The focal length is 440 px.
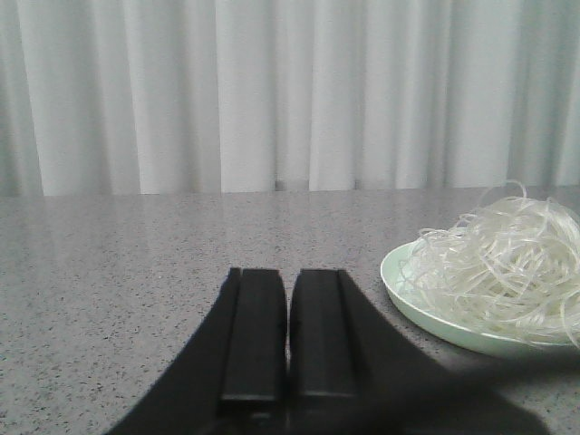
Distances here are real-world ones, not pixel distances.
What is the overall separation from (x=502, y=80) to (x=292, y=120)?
0.335 metres

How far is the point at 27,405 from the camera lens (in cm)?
25.8

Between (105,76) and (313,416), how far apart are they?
29.17 inches

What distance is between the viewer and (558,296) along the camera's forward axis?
10.88 inches

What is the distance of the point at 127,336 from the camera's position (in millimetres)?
326

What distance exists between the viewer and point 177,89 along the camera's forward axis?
2.351ft

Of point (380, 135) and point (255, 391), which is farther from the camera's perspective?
point (380, 135)

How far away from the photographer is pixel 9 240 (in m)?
0.545

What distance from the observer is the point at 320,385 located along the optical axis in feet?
0.251

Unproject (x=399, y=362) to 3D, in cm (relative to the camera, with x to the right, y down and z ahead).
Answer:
(1.8, 2.8, 7.5)

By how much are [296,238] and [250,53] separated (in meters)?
0.330

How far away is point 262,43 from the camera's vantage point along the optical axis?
69.3cm

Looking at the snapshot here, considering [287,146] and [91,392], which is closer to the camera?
[91,392]

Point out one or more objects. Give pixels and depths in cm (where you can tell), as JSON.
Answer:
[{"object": "grey table", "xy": [108, 272], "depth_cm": 44.1}, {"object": "noodles", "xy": [503, 262], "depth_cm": 29.5}, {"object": "pale green plate", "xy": [407, 291]}]

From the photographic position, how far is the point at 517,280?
28.5 cm

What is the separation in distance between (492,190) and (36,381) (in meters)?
0.648

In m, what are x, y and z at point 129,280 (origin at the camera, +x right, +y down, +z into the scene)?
(-0.152, 0.078, 0.420)
